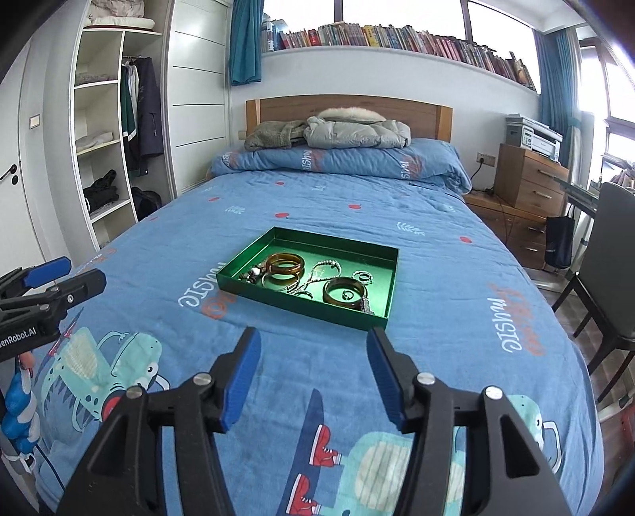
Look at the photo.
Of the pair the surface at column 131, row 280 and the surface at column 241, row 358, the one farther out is the surface at column 131, row 280.
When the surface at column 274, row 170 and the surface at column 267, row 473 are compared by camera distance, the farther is the surface at column 274, row 170.
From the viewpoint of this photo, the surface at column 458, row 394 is 66 mm away.
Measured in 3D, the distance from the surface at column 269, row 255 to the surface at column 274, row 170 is 1010 mm.
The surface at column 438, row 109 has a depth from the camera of 1287 mm.
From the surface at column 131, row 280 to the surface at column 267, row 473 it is 499 mm.
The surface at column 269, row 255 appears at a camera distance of 528 mm.
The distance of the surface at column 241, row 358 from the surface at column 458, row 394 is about 84 mm.
